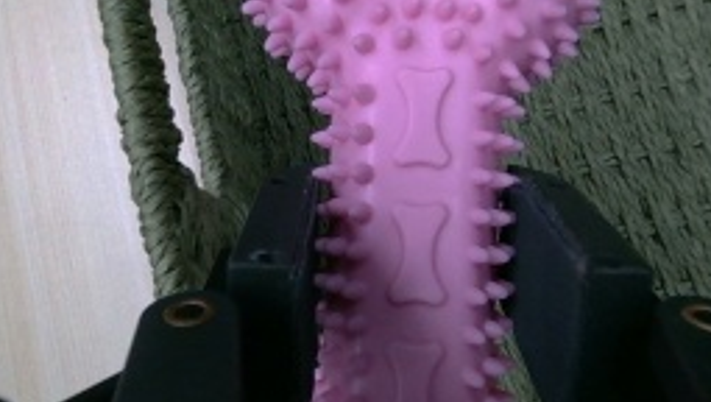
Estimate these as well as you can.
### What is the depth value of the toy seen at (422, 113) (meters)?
0.082 m

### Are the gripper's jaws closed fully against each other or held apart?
Held apart

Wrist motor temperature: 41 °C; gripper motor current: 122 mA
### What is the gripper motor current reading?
122 mA

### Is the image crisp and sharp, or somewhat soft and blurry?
Somewhat soft and blurry

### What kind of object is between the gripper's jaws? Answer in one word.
Toy

